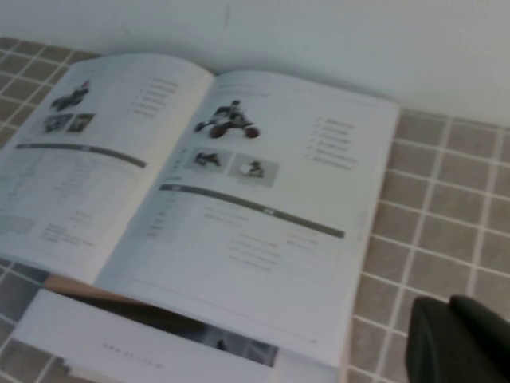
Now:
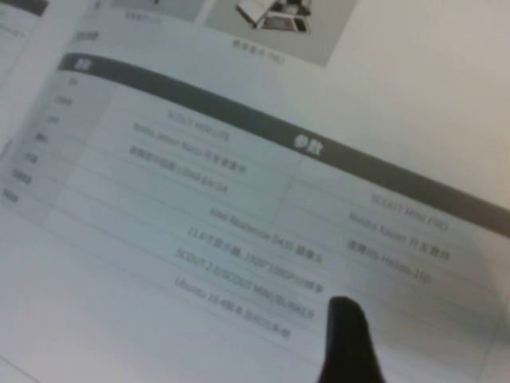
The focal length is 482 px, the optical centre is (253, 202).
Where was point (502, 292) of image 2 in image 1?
[336, 253]
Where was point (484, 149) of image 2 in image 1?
[326, 210]
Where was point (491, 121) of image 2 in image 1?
[327, 202]
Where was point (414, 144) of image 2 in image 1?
[303, 209]
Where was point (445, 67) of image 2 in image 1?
[311, 185]
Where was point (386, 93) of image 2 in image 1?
[292, 193]
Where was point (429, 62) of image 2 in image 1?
[305, 184]
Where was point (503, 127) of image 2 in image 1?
[331, 203]
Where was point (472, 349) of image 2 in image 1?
[328, 271]
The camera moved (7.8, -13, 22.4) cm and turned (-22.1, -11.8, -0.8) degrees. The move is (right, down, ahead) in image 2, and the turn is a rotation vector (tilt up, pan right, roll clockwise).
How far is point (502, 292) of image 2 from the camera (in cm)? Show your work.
Same point in image 1: (336, 253)
Lens distortion: small
Without the rotation = (336, 253) rotated by (22.1, 11.8, 0.8) degrees = (450, 62)
Disparity in y = 62 - 292 = -230 px
Pixels from centre = 62 - 202 = -140 px
Depth = (focal length · move down - pixels from centre · move ahead) / disparity = (482 · (-13) - (-140) · 22.4) / (-230) = (-6266 - (-3136)) / (-230) = -3130 / (-230) = 13.6 cm
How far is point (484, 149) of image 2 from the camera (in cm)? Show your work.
Same point in image 1: (326, 210)
Lens distortion: small
Without the rotation = (326, 210) rotated by (22.1, 11.8, 0.8) degrees = (445, 11)
Disparity in y = 11 - 149 = -138 px
Pixels from centre = 11 - 202 = -191 px
Depth = (focal length · move down - pixels from centre · move ahead) / disparity = (482 · (-13) - (-191) · 22.4) / (-138) = (-6266 - (-4278.4)) / (-138) = -1987.6 / (-138) = 14.4 cm
